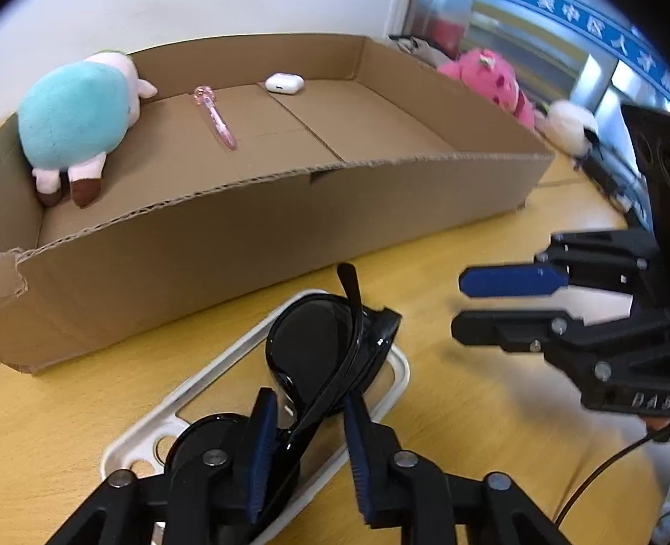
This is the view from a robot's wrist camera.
### Looking at this photo, would you say the pink plush located at [487, 79] is nearer to the camera than the spot at pixel [535, 406]? Answer yes or no.
No

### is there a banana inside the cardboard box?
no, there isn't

### Need depth of the spot at pixel [484, 435] from the camera. [cm]
It's 13.9 centimeters away.

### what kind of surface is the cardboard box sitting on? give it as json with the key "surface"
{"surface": "wooden table"}

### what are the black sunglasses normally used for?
they're worn to shield your eyes from bright sunlight.

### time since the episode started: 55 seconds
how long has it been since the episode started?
55 seconds

### How far away from the viewer does the cardboard box located at [216, 247] sit (cm)?
It's roughly 11.5 centimeters from the lens.

